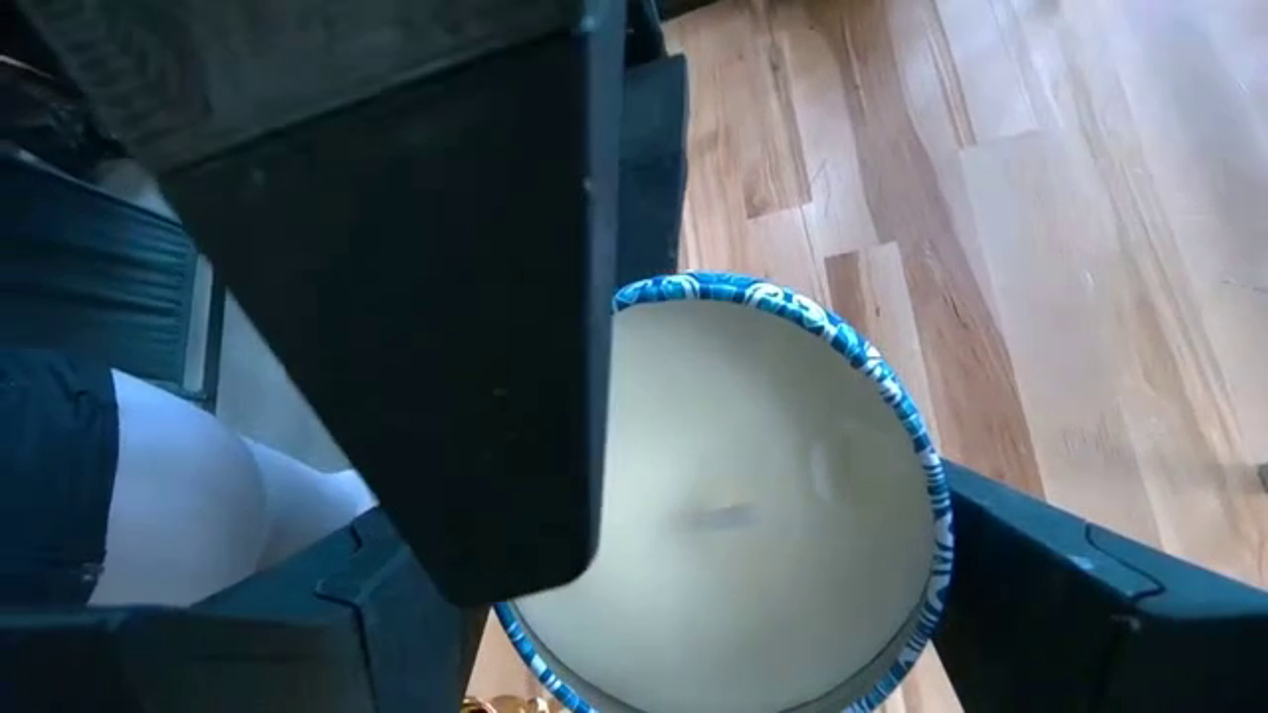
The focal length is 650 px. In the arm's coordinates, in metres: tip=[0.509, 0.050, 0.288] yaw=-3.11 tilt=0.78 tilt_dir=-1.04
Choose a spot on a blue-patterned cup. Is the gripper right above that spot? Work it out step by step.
Blue-patterned cup: at (755, 597)
Going straight down, the gripper lands at: (708, 467)
Offset right in the picture: about 0.011 m
Offset up in the picture: about -0.020 m
Picture right, in the arm's axes = (cos(yaw), sin(yaw)) = (cos(-3.11), sin(-3.11)) = (-1.000, -0.032)
Picture up, in the arm's axes = (-sin(yaw), cos(yaw)) = (0.032, -1.000)
Move = offset right * picture right + offset up * picture up = 0.011 * (-1.000, -0.032) + (-0.020) * (0.032, -1.000) = (-0.012, 0.020) m
Target = tip + move = (0.509, 0.050) + (-0.012, 0.020) = (0.497, 0.070) m
Length of the move = sqrt((-0.012)^2 + 0.020^2) = 0.023 m
Lined up (within 0.02 m)? 0.023 >= 0.02, so no
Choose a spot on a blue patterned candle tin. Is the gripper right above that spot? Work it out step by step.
Blue patterned candle tin: at (741, 290)
Going straight down, the gripper lands at: (708, 467)
Offset right in the picture: about 0.017 m
Offset up in the picture: about 0.016 m
Picture right, in the arm's axes = (cos(yaw), sin(yaw)) = (cos(-3.11), sin(-3.11)) = (-1.000, -0.032)
Picture up, in the arm's axes = (-sin(yaw), cos(yaw)) = (0.032, -1.000)
Move = offset right * picture right + offset up * picture up = 0.017 * (-1.000, -0.032) + 0.016 * (0.032, -1.000) = (-0.016, -0.017) m
Target = tip + move = (0.509, 0.050) + (-0.016, -0.017) = (0.493, 0.033) m
Length of the move = sqrt((-0.016)^2 + (-0.017)^2) = 0.023 m
Lined up (within 0.02 m)? 0.023 >= 0.02, so no
